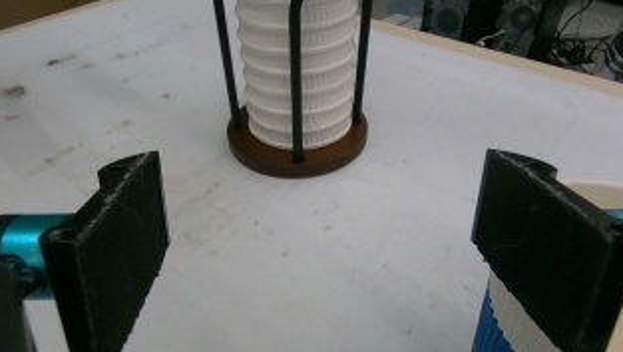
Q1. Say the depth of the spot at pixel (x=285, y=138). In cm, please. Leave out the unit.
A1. 30.0

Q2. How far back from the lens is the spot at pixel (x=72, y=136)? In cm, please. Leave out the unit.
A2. 34.7

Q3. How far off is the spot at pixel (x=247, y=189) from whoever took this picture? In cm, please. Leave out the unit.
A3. 29.1

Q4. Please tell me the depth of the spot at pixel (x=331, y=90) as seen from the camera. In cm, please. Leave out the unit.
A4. 28.5

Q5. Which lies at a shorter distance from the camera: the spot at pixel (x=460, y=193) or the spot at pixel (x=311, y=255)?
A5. spot at pixel (x=311, y=255)

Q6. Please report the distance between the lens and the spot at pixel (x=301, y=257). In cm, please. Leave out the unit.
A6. 24.5

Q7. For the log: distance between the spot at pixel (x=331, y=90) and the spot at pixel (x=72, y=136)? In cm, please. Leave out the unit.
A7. 22.0

